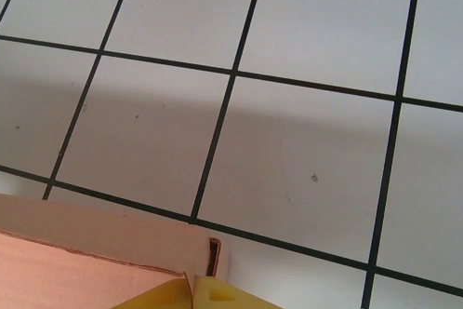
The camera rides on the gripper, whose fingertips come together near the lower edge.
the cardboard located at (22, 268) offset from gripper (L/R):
left: 5.2 centimetres
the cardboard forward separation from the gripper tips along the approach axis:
1.9 centimetres
